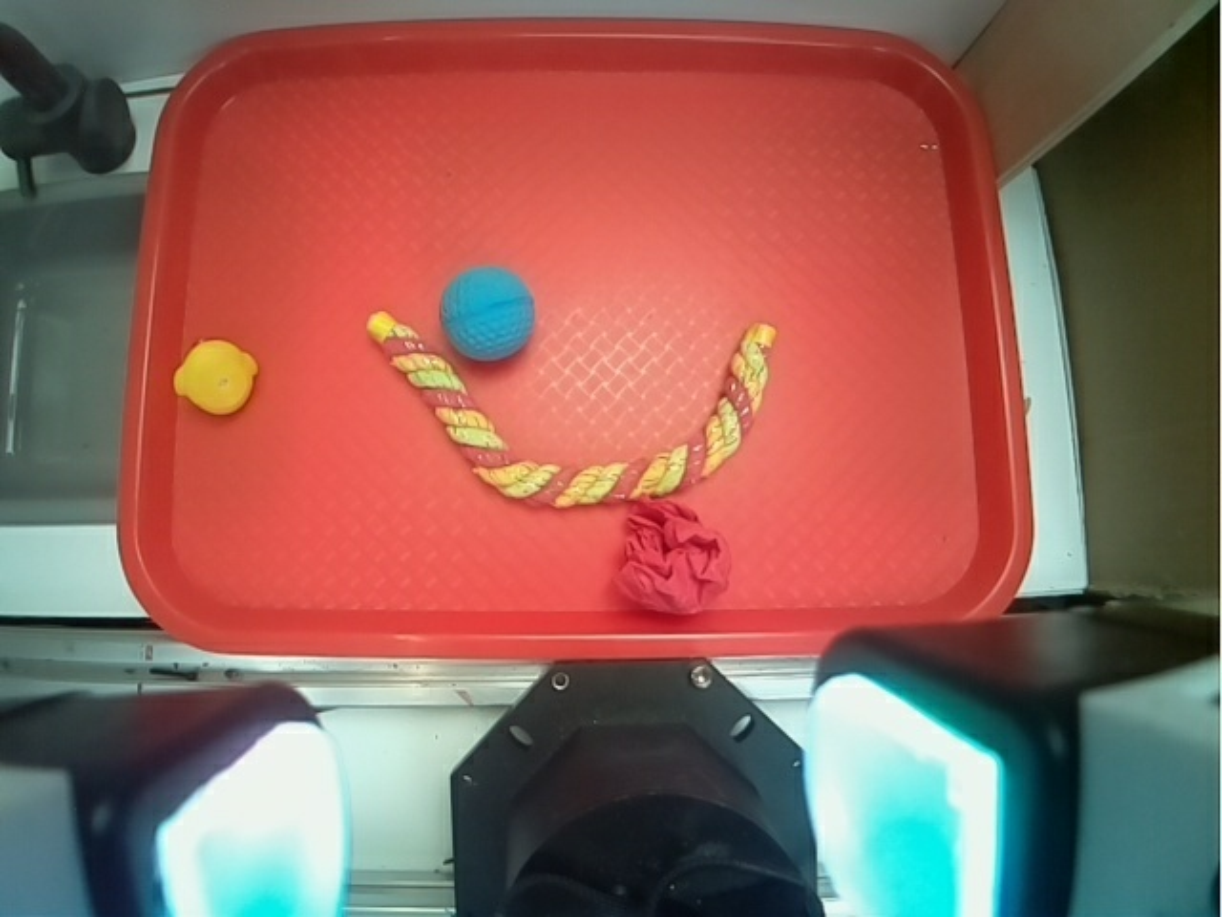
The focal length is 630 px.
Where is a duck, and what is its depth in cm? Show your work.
Pixel: (216, 375)
Edges: (186, 359), (251, 396)
Size in the image = sqrt((251 - 186)**2 + (396 - 359)**2) = 75 px
Real size ~ 3.1 cm
Depth = focal length * real size / size in the image = 630 * 3.1 / 75 = 26.0 cm
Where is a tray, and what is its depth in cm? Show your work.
Pixel: (573, 113)
Edges: (132, 341), (1014, 341)
Size in the image = 1014 - 132 = 882 px
Real size ~ 40.8 cm
Depth = focal length * real size / size in the image = 630 * 40.8 / 882 = 29.1 cm
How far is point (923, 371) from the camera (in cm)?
29.7
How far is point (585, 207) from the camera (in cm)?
29.7
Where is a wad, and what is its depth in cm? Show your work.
Pixel: (671, 558)
Edges: (623, 549), (730, 569)
Size in the image = sqrt((730 - 623)**2 + (569 - 549)**2) = 109 px
Real size ~ 4.3 cm
Depth = focal length * real size / size in the image = 630 * 4.3 / 109 = 24.9 cm
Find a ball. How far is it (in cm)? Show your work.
Pixel: (489, 314)
Edges: (488, 266), (488, 362)
Size in the image = 362 - 266 = 96 px
Real size ~ 3.8 cm
Depth = focal length * real size / size in the image = 630 * 3.8 / 96 = 24.9 cm
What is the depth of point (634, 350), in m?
0.291
